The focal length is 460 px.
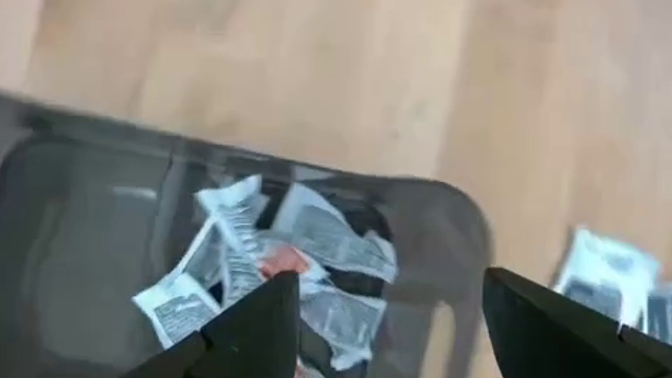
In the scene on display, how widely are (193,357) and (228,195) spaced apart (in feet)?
0.412

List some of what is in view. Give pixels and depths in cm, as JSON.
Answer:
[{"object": "square white packets", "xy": [342, 320], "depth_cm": 20.3}]

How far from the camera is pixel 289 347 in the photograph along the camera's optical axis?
92mm

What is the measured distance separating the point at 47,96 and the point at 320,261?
13.7 centimetres

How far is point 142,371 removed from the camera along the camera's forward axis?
0.204ft

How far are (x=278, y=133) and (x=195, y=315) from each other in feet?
0.285

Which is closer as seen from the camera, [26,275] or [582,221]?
[26,275]

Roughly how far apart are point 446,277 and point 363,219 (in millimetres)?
51

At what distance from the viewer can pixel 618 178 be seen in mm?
239

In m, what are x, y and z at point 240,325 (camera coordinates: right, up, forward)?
(-0.016, -0.023, 0.076)

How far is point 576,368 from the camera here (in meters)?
0.068

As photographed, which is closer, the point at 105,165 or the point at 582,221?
the point at 105,165

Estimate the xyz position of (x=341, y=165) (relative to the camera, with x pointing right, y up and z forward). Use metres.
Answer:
(0.002, 0.011, 0.218)

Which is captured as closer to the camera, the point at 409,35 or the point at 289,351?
the point at 289,351

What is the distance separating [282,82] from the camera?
21.5cm

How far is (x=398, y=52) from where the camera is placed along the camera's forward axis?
22.3cm

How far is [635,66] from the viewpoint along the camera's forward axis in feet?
0.791

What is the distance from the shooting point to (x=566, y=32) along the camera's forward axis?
236mm
